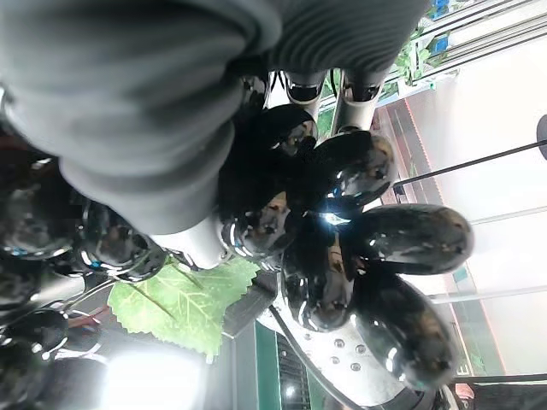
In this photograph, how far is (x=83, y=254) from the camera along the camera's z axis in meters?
0.10

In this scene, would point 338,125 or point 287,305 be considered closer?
point 287,305

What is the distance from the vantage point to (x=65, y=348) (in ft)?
0.42

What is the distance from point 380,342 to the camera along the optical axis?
0.08 metres

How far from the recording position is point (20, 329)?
0.354ft

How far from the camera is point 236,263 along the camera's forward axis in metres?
0.16

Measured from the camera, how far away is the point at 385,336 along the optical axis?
0.08 metres

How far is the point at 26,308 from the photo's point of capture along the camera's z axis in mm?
104

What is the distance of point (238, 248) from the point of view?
0.08 m

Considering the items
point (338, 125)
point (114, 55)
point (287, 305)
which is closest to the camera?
point (114, 55)

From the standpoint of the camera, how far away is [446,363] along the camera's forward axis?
7.1 cm

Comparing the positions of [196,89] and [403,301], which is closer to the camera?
[196,89]

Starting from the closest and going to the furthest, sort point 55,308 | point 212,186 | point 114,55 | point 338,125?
point 114,55 < point 212,186 < point 55,308 < point 338,125

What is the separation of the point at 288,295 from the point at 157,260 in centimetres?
6.0

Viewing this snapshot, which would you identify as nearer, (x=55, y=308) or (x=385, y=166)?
(x=385, y=166)

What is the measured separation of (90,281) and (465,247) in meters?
0.14

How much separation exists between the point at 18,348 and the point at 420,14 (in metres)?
0.17

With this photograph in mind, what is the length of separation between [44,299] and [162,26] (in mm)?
113

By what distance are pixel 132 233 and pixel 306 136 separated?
7.2 cm

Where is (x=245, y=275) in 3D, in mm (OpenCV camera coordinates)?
(-9, 35, 164)

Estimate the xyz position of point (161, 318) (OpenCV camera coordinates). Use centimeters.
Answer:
(-5.9, 5.9, 16.1)

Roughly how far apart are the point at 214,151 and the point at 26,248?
7.6cm

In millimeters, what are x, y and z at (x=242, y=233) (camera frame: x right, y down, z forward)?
(-5, 4, 76)
